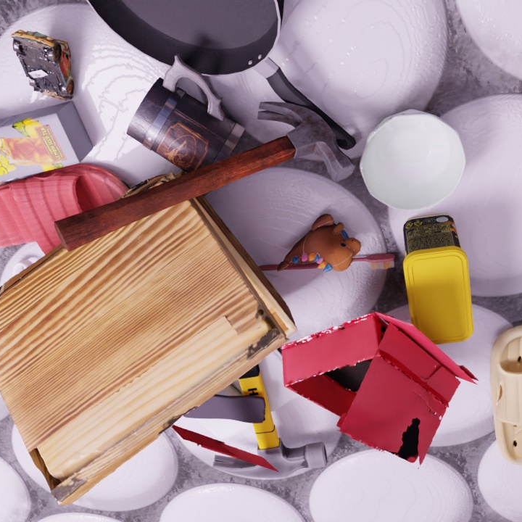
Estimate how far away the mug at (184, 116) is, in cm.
74.1
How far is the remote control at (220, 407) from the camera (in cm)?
93.9
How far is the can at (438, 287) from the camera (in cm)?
82.0
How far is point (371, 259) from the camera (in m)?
0.864
